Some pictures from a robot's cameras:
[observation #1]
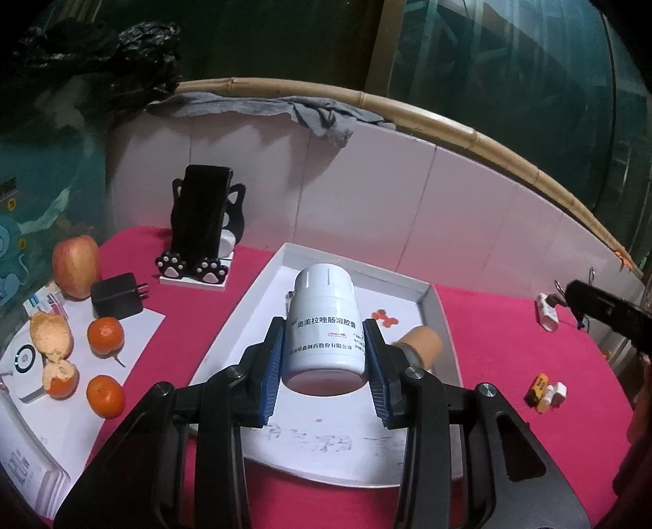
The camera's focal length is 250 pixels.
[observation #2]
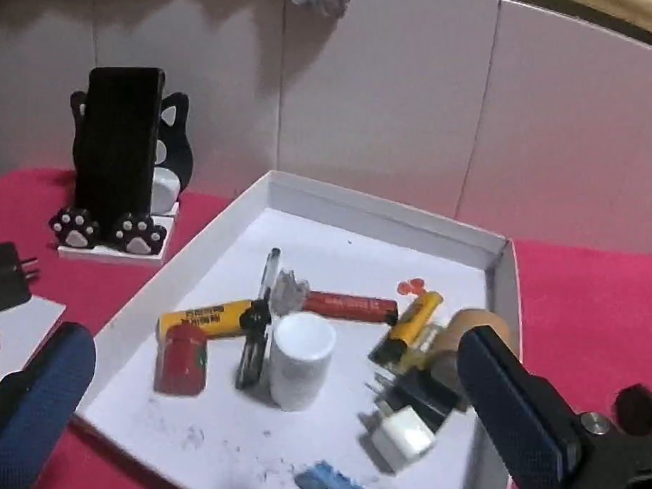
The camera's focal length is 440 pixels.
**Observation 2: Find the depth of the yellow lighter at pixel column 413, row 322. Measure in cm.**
about 30.1 centimetres

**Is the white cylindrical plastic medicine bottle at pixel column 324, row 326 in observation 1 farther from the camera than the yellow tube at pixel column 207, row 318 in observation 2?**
no

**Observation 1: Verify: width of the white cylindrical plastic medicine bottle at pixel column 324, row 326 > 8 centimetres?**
no

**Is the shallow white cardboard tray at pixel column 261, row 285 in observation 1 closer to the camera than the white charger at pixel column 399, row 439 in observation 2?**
no

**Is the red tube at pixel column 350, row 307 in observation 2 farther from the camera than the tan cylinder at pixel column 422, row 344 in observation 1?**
yes

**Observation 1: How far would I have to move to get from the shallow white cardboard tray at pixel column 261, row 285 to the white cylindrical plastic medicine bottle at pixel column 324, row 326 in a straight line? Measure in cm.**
about 23.9 centimetres

